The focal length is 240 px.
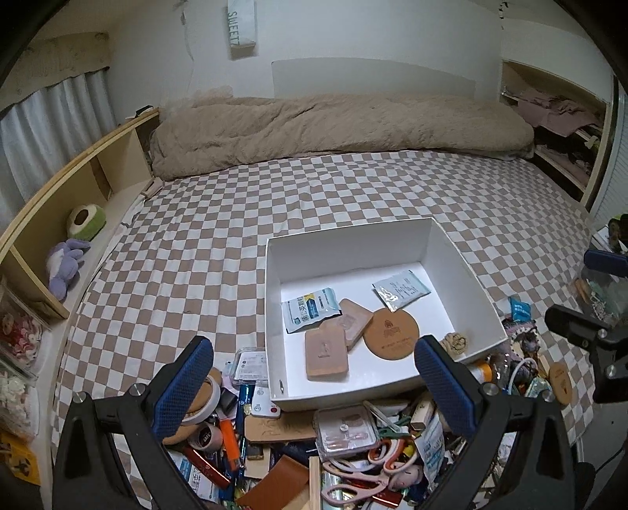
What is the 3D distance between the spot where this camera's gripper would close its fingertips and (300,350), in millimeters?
260

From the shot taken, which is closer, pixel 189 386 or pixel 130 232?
pixel 189 386

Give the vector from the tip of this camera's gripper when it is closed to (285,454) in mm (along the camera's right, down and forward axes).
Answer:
(-32, 198, 104)

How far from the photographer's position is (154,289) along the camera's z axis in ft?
1.489

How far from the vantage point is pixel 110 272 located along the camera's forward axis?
1.565ft

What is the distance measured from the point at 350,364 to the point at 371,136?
2.719 ft

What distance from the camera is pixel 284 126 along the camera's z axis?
822mm

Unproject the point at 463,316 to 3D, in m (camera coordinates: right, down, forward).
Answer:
(0.248, 0.078, 0.332)

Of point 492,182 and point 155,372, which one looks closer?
point 155,372

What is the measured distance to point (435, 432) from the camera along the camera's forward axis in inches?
8.02

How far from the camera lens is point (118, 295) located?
432mm

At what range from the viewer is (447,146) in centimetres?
81.8

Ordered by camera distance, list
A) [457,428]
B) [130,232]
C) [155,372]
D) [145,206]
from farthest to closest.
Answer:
1. [145,206]
2. [130,232]
3. [155,372]
4. [457,428]

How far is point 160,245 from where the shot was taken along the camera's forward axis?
55.0 centimetres

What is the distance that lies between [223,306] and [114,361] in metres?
0.263

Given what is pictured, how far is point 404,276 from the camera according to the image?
44.2 cm

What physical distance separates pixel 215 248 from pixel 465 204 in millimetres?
714

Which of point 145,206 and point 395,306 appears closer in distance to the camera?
point 395,306

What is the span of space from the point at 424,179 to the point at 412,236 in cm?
42.3

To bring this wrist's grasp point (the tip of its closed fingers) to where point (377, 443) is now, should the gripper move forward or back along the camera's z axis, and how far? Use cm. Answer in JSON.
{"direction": "forward", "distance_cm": 8.7}

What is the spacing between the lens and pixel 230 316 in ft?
1.378

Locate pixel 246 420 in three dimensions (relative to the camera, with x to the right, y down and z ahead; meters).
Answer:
(-0.082, 0.191, 0.253)

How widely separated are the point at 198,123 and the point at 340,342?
3.014ft

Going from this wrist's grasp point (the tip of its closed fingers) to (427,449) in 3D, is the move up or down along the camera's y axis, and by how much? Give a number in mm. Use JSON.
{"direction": "down", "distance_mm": 164}

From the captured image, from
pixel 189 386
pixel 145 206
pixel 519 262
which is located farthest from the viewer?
pixel 145 206

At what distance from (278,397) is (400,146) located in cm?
96.2

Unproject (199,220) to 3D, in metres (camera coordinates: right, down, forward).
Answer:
(-0.316, -0.138, 0.622)
